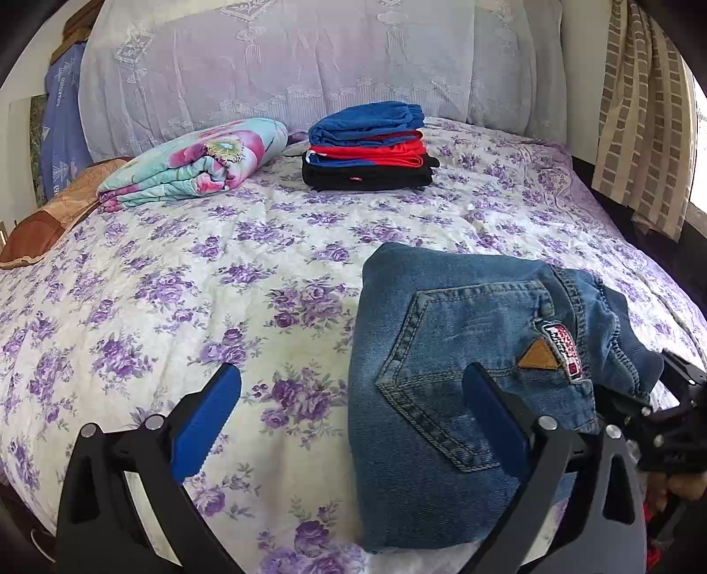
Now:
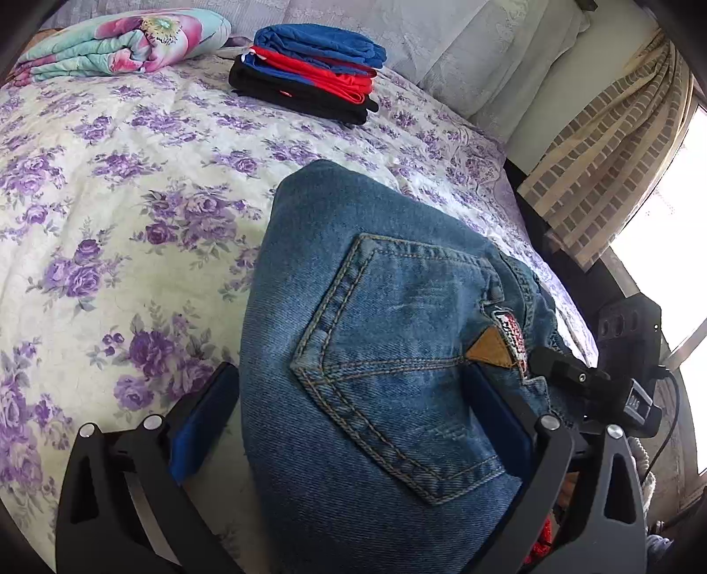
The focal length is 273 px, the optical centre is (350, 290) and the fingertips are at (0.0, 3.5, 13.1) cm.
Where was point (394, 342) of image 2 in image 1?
[446, 361]
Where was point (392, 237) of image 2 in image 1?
[441, 288]
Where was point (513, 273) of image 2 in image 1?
[564, 287]
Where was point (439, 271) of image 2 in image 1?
[484, 304]
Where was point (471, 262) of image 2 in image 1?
[517, 288]
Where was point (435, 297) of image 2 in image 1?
[482, 324]
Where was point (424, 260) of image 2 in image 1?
[471, 298]
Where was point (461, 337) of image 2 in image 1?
[514, 351]
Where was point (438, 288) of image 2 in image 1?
[484, 317]
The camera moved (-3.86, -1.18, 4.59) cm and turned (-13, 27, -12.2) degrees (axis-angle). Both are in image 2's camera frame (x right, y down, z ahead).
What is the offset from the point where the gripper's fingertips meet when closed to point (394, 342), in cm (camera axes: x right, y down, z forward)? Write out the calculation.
In image 1: (446, 361)
Lens distortion: small
With the camera's turn undone = (446, 361) rotated by (13, -27, 12.2) degrees = (303, 299)
Shift in x = 303 − 394 = -91 px
Pixels from centre = 303 − 350 = -47 px
Depth = (focal length × move right − pixels from centre × move ahead) / shift = (273 × (-3.86) − (-47) × 4.59) / (-91) = (-1053.78 − (-215.73)) / (-91) = -838.05 / (-91) = 9.2 cm
Right of the camera = (x − centre x) × depth / focal length = (394 − 350) × 9.2 / 273 = 1.5 cm
Down from the camera = (y − centre y) × depth / focal length = (342 − 290) × 9.2 / 273 = 1.8 cm
Offset = (right, down, depth) − fingertips = (1.5, 1.8, 9.2) − (0.0, 3.5, 13.1) = (1.5, -1.7, -3.9) cm
Would closing now pinch that exact spot? no
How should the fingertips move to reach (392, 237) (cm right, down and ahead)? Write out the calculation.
In image 1: (441, 288)
Lens distortion: small
With the camera's turn undone = (441, 288) rotated by (13, -27, 12.2) degrees = (315, 231)
Shift in x = 315 − 392 = -77 px
Pixels from centre = 315 − 350 = -35 px
Depth = (focal length × move right − pixels from centre × move ahead) / shift = (273 × (-3.86) − (-35) × 4.59) / (-77) = (-1053.78 − (-160.65)) / (-77) = -893.13 / (-77) = 11.6 cm
Right of the camera = (x − centre x) × depth / focal length = (392 − 350) × 11.6 / 273 = 1.8 cm
Down from the camera = (y − centre y) × depth / focal length = (237 − 290) × 11.6 / 273 = -2.3 cm
Offset = (right, down, depth) − fingertips = (1.8, -2.3, 11.6) − (0.0, 3.5, 13.1) = (1.8, -5.8, -1.5) cm
Would closing now pinch that exact spot? no
